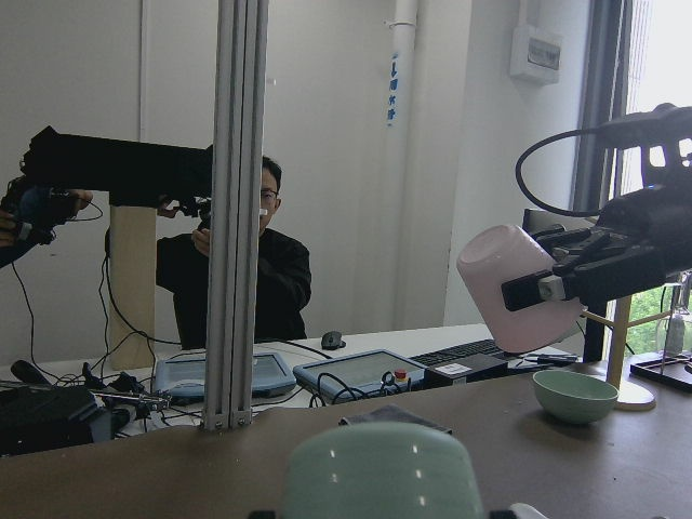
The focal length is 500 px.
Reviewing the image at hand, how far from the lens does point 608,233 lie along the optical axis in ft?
1.292

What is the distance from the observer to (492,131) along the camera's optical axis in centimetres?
252.9

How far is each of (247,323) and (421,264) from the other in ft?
6.541

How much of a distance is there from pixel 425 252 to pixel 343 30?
4.297 feet

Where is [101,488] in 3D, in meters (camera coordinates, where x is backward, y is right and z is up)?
(-0.557, -0.273, -0.251)

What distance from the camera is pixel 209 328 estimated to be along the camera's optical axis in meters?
0.696

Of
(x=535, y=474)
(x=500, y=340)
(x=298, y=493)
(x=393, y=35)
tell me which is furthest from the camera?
(x=393, y=35)

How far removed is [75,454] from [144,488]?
12.6cm

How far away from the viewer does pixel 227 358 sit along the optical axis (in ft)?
2.317

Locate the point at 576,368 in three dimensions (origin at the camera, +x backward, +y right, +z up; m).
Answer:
(-1.103, 0.505, -0.232)

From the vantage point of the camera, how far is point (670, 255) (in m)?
0.356

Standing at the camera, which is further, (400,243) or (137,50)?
(400,243)

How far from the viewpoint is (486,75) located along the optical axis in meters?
2.455

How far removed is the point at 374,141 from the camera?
2.860 meters

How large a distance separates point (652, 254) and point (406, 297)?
7.835 feet

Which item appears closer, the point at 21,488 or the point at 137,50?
the point at 21,488

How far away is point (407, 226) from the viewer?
2.708 metres

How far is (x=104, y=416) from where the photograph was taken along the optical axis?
727 millimetres

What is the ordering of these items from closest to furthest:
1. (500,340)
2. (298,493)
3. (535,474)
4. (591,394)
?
(298,493) → (500,340) → (535,474) → (591,394)

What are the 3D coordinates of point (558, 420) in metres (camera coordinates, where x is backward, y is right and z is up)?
(-0.824, 0.347, -0.259)

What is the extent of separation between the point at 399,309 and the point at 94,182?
1.897m

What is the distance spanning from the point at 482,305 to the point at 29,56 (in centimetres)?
250.5
